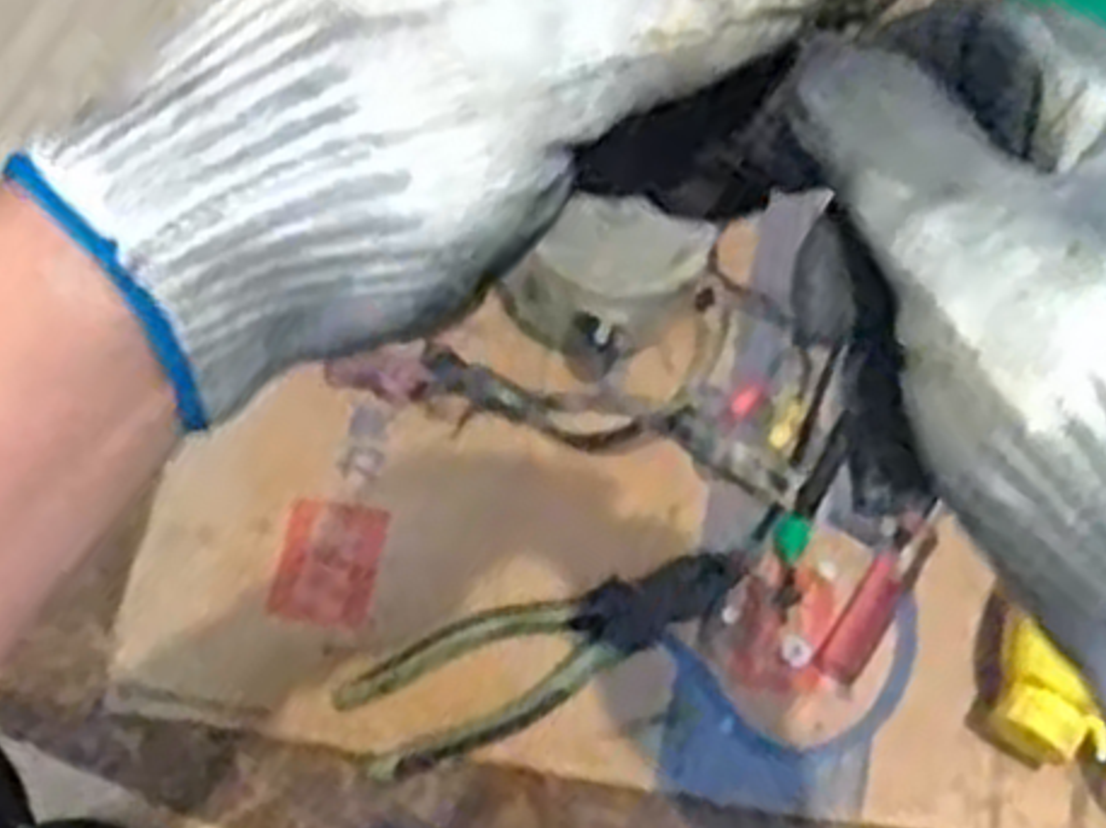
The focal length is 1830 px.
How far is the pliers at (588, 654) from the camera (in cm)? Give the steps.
Edge pixels: (369, 764), (729, 596)
Real size parallel to the image plane ≈ 18.3 cm
Size in pixels = √((729 − 369)² + (764 − 596)²) = 397 px
Depth = focal length × real size / size in pixels = 1830 × 18.3 / 397 = 84.4 cm
